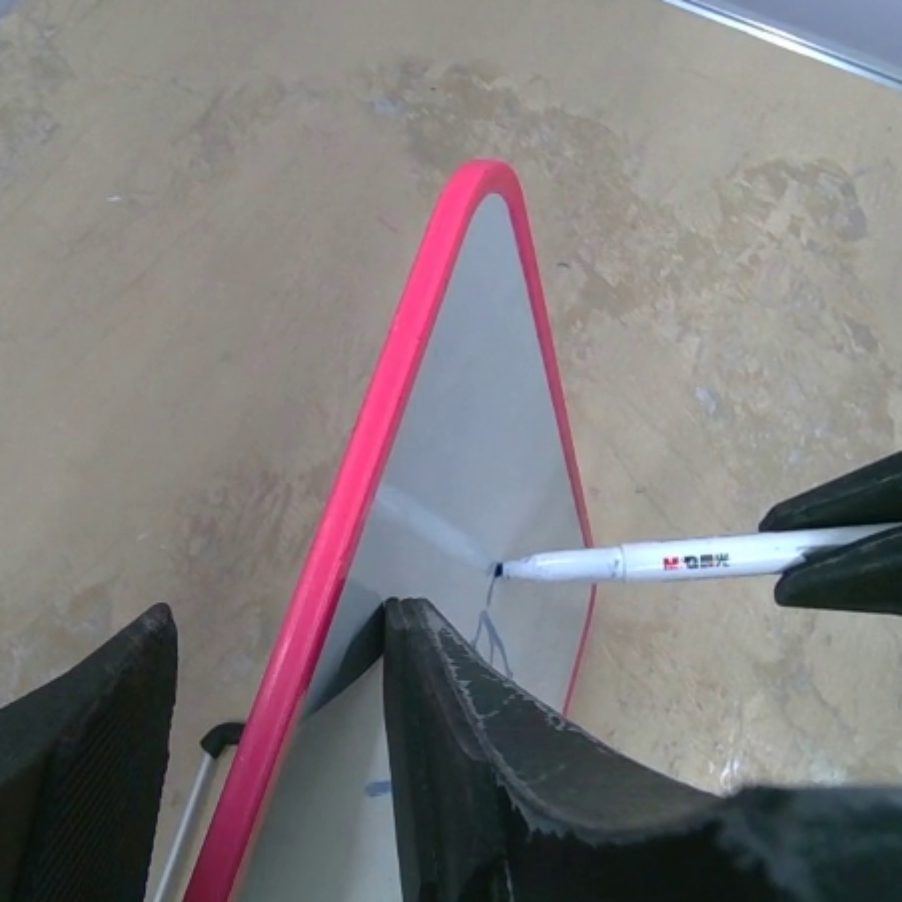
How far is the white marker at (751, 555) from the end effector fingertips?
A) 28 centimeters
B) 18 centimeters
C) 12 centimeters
C) 12 centimeters
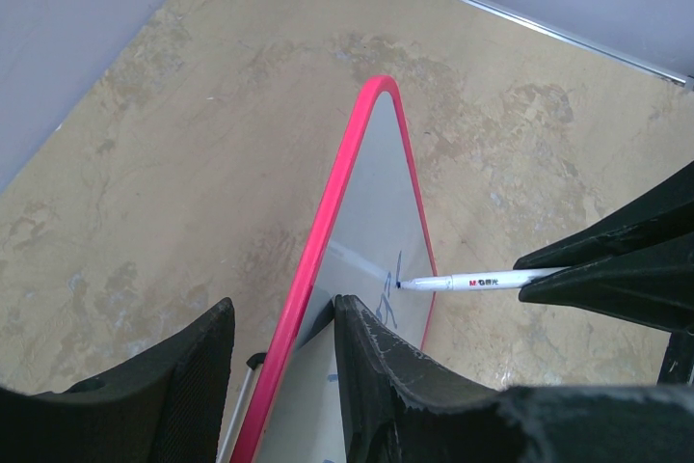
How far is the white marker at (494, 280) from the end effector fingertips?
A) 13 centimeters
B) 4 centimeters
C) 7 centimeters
A) 13 centimeters
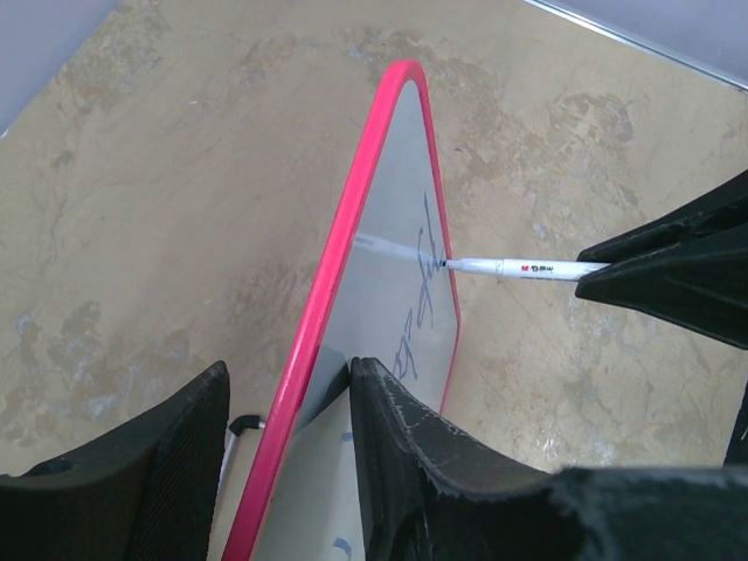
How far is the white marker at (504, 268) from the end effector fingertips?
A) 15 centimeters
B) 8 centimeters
A) 15 centimeters
